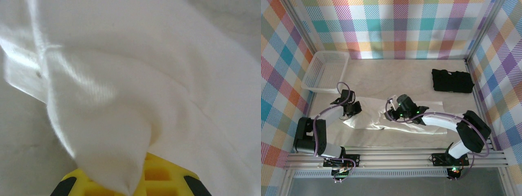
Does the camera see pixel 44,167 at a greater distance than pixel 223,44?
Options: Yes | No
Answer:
No
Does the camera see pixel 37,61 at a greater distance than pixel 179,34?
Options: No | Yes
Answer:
No
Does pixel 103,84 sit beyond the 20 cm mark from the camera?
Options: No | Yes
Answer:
No
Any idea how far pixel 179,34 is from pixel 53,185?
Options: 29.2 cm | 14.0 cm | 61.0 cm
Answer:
14.0 cm
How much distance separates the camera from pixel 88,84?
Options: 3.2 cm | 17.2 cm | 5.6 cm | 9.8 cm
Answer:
9.8 cm
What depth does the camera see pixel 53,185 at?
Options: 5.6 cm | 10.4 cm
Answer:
10.4 cm
